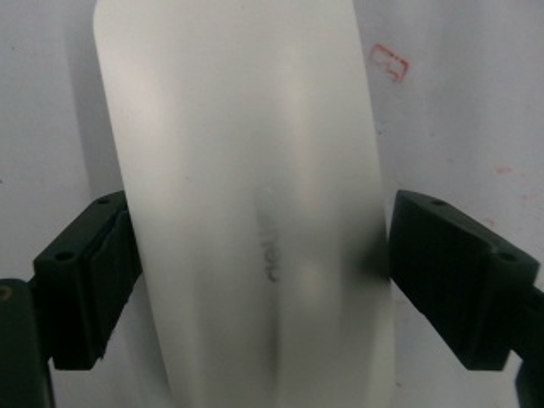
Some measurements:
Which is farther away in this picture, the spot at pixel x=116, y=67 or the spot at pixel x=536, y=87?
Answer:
the spot at pixel x=536, y=87
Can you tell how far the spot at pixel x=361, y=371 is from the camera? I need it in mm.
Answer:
99 millimetres
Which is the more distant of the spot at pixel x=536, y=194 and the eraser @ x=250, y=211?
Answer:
the spot at pixel x=536, y=194
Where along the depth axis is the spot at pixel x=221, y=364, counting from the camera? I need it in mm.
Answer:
91 millimetres
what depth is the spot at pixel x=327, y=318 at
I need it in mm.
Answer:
94 millimetres
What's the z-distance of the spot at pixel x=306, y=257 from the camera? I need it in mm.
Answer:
90 millimetres
